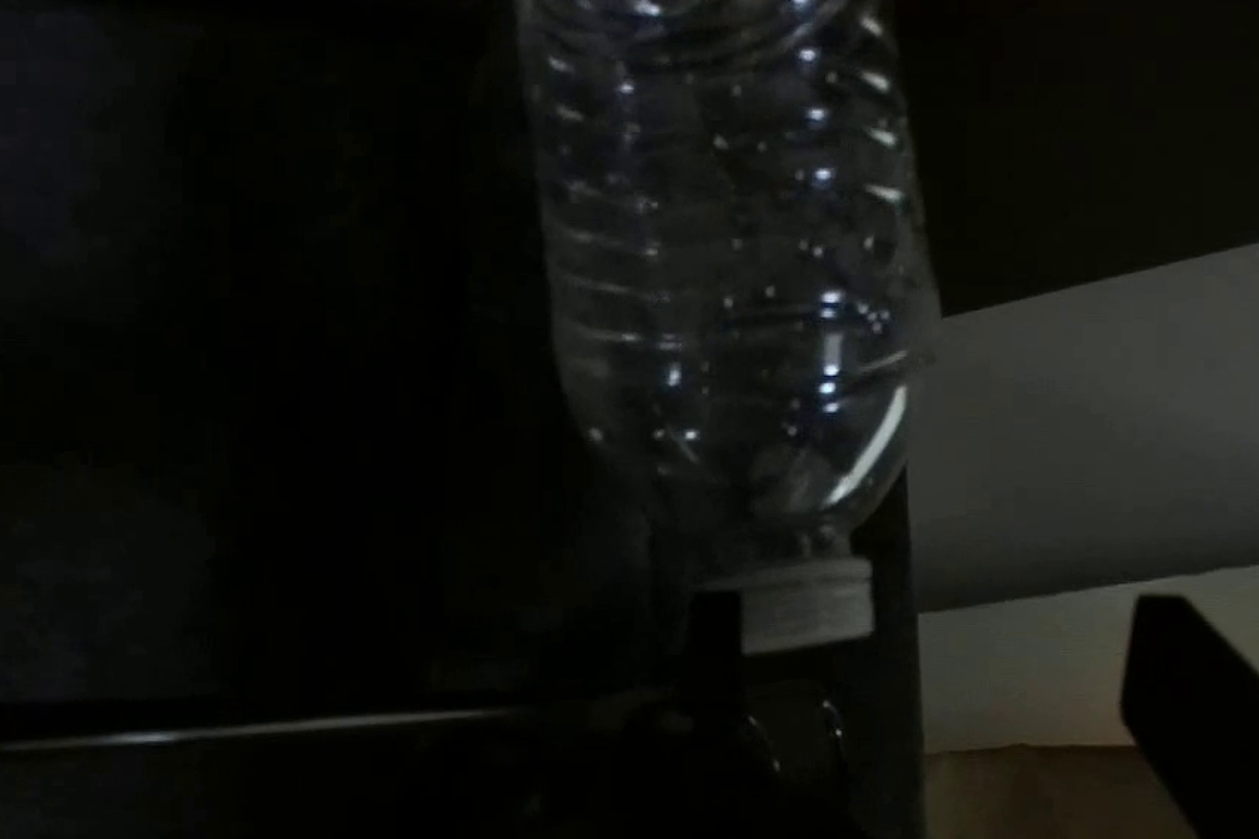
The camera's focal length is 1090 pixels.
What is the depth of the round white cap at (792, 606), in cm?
17.7
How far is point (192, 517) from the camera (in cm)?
27.8
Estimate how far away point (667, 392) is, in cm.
18.1
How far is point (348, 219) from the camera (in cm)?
27.8
